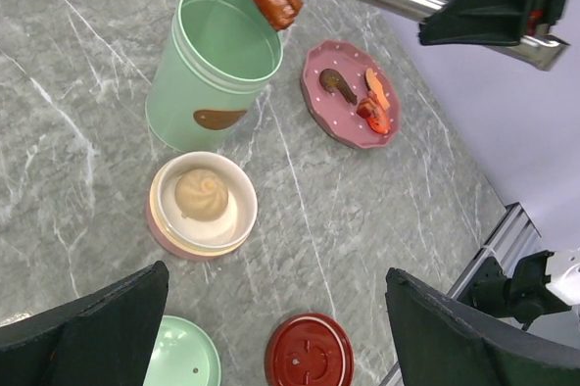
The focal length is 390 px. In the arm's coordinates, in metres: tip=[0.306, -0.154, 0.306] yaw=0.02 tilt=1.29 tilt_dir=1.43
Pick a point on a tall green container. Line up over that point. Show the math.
Tall green container: pixel (223, 53)
Going straight down, the gripper lands at: (146, 335)
Offset right in the image ~ 0.025 m
Offset up in the image ~ 0.301 m
Image right, in the arm's axes = (cos(yaw), sin(yaw)) = (cos(0.02), sin(0.02)) = (1.000, 0.020)
Image up, in the arm's axes = (-sin(yaw), cos(yaw)) = (-0.020, 1.000)
Move = offset right * image right + offset up * image up = 0.025 * (1.000, 0.020) + 0.301 * (-0.020, 1.000) = (0.019, 0.301) m
Target = tip + move = (0.306, -0.154) + (0.019, 0.301) = (0.325, 0.147) m
Length of the move = sqrt(0.019**2 + 0.301**2) = 0.302 m
Lined up to begin with (within 0.02 m)? 0.302 >= 0.02, so no
